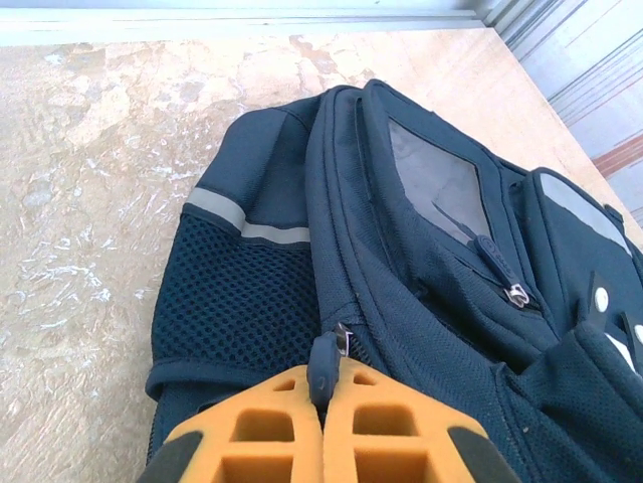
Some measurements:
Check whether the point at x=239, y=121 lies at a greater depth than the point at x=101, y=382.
yep
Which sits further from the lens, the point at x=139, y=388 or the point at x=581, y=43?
point at x=581, y=43
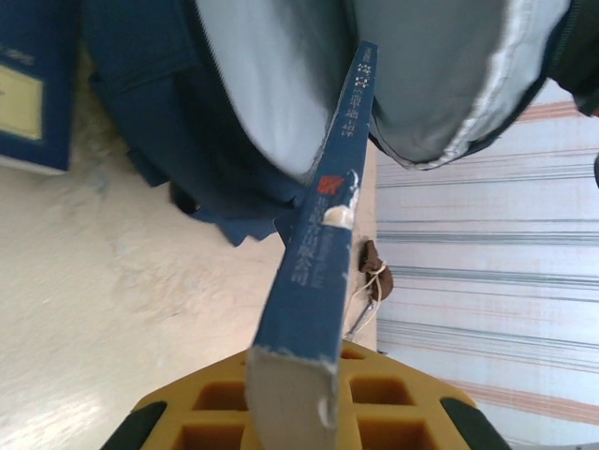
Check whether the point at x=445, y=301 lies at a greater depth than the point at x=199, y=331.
yep
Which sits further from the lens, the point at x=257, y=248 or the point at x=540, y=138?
point at x=540, y=138
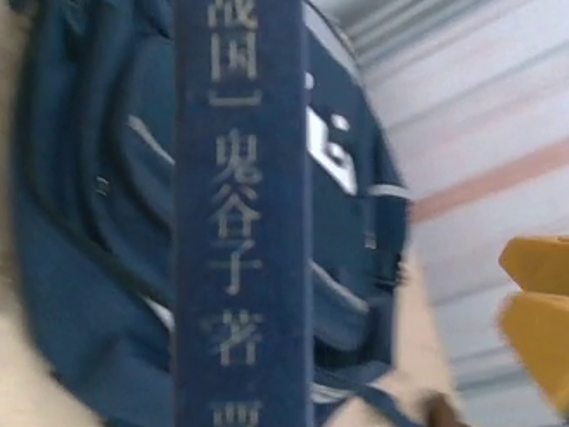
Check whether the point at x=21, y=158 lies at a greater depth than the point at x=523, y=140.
nope
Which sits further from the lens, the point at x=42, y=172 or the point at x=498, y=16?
point at x=498, y=16
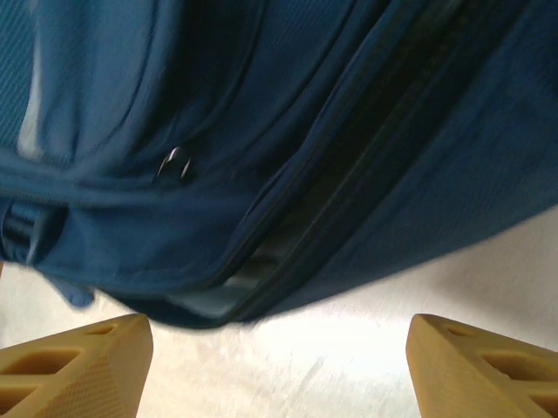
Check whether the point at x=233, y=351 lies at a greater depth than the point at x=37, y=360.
yep
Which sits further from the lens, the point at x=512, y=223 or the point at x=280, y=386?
point at x=280, y=386
